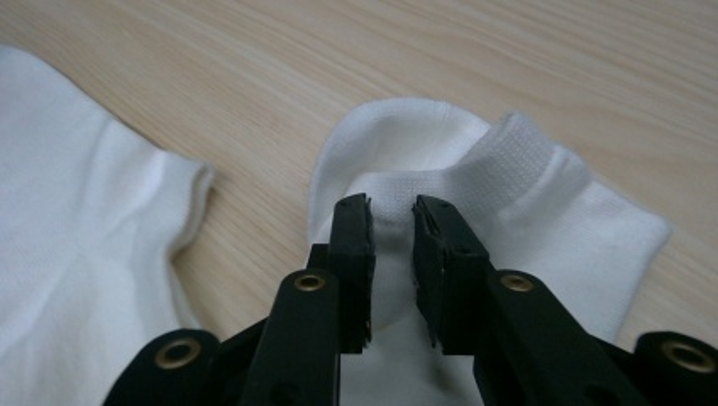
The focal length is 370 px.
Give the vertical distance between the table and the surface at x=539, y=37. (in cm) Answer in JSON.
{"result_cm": 0.0}
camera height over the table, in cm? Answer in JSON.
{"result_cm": 11.1}
